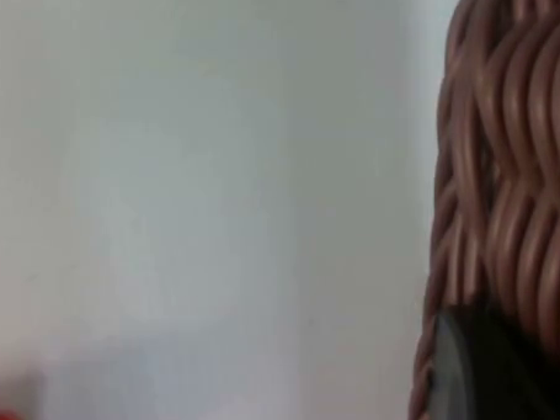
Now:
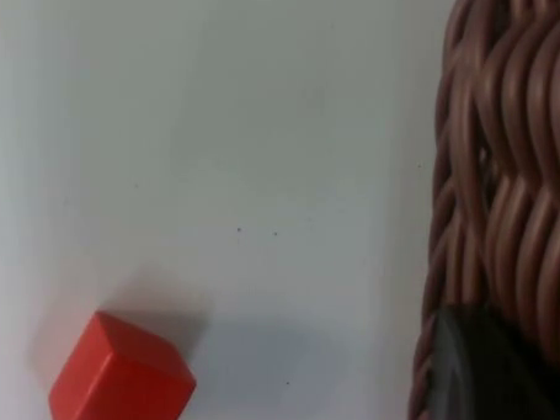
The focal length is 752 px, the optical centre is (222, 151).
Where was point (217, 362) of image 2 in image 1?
[72, 408]
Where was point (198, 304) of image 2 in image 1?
[27, 362]
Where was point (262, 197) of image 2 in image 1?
[51, 233]
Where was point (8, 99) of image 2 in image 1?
out of view
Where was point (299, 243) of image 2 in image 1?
[111, 261]
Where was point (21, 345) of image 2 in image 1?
out of view
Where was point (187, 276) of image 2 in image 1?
[3, 341]
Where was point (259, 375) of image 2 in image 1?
[122, 401]
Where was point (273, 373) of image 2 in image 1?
[137, 393]
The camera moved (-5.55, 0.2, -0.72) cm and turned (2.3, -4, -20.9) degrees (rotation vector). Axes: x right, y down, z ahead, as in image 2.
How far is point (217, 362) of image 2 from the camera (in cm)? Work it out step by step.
In image 1: (72, 408)
Lens distortion: small
Without the rotation = (72, 408) rotated by (-2.3, 4, 20.9) degrees = (37, 376)
Disparity in x = 37 − 217 = -180 px
Pixels from centre = 37 − 222 = -185 px
Depth = (focal length × move right − pixels from centre × move ahead) ÷ disparity = (752 × (-5.55) − (-185) × (-0.72)) ÷ (-180) = (-4173.6 − 133.2) ÷ (-180) = -4306.8 ÷ (-180) = 23.9 cm
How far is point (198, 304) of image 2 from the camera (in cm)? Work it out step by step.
In image 1: (27, 362)
Lens distortion: small
Without the rotation = (27, 362) rotated by (-2.3, 4, 20.9) degrees = (13, 316)
Disparity in x = 13 − 198 = -185 px
Pixels from centre = 13 − 222 = -209 px
Depth = (focal length × move right − pixels from centre × move ahead) ÷ disparity = (752 × (-5.55) − (-209) × (-0.72)) ÷ (-185) = (-4173.6 − 150.48) ÷ (-185) = -4324.08 ÷ (-185) = 23.4 cm
